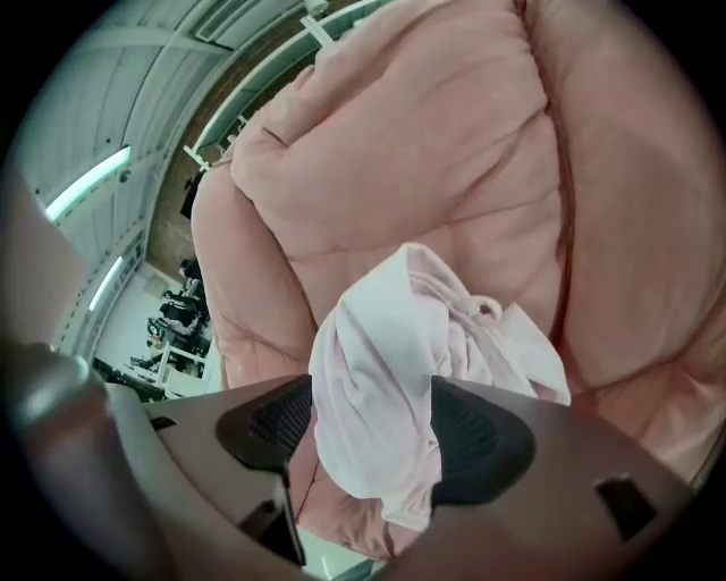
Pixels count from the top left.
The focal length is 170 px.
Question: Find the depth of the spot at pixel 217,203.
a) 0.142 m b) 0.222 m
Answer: b) 0.222 m

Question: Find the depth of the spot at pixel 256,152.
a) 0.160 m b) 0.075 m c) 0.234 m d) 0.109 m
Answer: a) 0.160 m

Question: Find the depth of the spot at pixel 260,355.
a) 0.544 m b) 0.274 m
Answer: b) 0.274 m

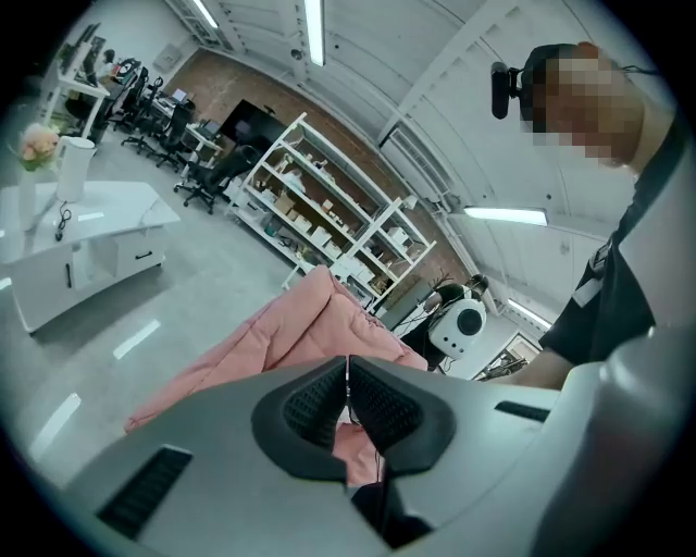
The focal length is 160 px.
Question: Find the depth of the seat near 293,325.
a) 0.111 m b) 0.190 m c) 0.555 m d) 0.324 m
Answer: c) 0.555 m

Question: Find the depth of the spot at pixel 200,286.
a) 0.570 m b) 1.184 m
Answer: b) 1.184 m

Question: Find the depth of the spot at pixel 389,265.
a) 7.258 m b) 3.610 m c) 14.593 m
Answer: b) 3.610 m

